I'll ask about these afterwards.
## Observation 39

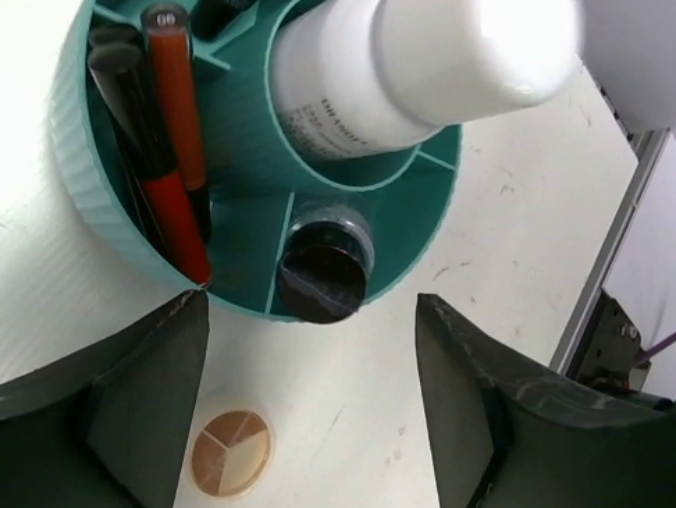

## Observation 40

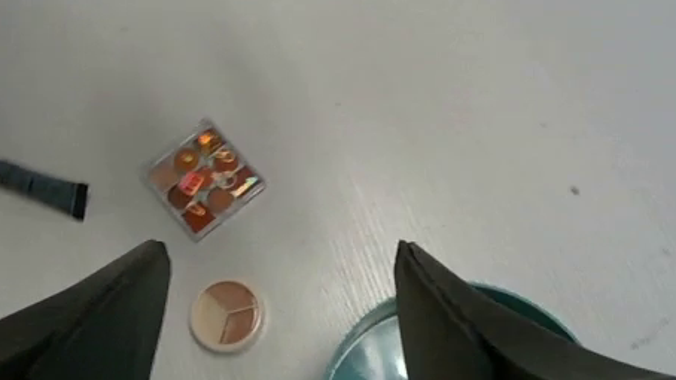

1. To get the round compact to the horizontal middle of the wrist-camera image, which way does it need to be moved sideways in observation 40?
Right
